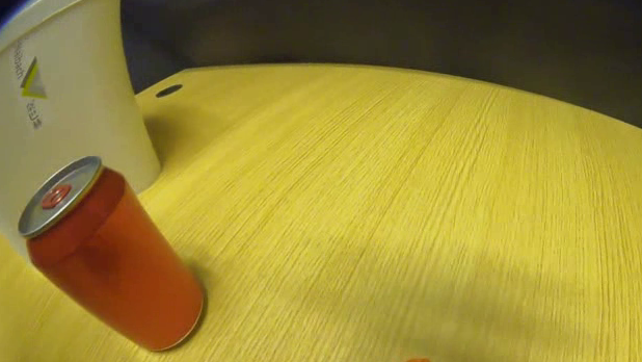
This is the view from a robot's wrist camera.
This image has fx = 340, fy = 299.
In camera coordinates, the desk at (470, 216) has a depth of 8.0 in.
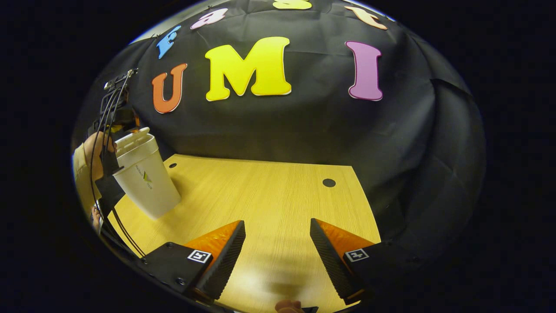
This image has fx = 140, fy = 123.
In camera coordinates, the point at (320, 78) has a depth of 14.9 in.
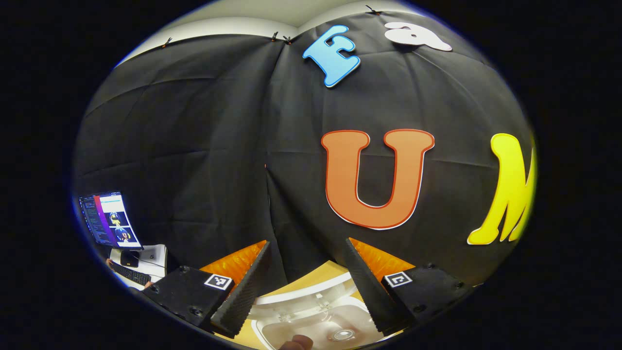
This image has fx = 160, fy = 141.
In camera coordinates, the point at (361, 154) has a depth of 14.4 in.
